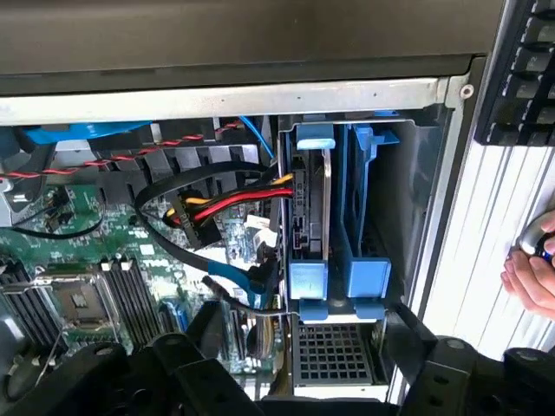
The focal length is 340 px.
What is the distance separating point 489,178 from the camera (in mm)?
331

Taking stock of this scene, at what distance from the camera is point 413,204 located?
186 millimetres

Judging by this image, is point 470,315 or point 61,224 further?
point 470,315

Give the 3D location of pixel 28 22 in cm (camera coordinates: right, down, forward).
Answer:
(-8.5, -6.4, 11.5)

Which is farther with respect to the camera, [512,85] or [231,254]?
[231,254]

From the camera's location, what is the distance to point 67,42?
4.61 inches

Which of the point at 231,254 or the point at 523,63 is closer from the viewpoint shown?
the point at 523,63

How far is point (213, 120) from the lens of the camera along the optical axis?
192 mm

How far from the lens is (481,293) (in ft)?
1.337

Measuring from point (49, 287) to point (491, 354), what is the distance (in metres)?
0.570

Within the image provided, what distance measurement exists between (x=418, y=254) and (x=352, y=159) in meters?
0.068

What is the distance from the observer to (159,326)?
405 mm

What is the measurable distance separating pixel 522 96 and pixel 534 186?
0.408 feet

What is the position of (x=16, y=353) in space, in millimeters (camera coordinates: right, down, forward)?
(-324, 176, 418)

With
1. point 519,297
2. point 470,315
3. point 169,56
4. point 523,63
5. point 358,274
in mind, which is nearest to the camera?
point 169,56

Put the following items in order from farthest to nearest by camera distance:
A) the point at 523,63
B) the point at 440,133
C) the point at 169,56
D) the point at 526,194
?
the point at 526,194
the point at 523,63
the point at 440,133
the point at 169,56

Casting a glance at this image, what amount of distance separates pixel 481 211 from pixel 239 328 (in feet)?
0.971

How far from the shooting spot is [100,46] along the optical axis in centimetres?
11.8

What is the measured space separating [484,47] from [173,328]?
39.7 cm

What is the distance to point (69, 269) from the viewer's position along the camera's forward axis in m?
0.367

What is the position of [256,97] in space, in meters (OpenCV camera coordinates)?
(-0.008, -0.042, 0.127)

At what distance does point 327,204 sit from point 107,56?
0.113 m

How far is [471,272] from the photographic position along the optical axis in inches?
15.40
